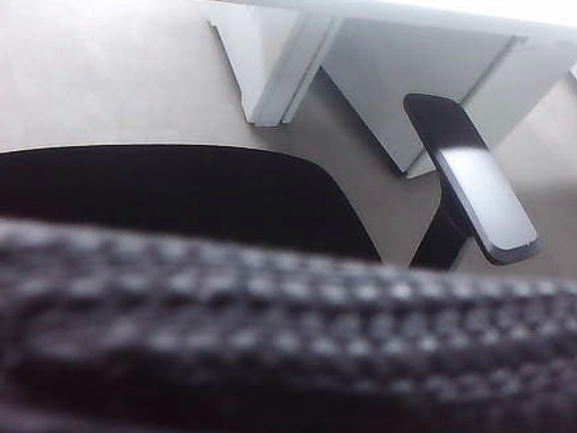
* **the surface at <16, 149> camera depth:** 123 centimetres
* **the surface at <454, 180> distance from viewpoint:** 65 centimetres
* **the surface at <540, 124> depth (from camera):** 202 centimetres
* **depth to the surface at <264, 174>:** 77 centimetres
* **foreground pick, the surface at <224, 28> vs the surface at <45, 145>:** the surface at <45, 145>
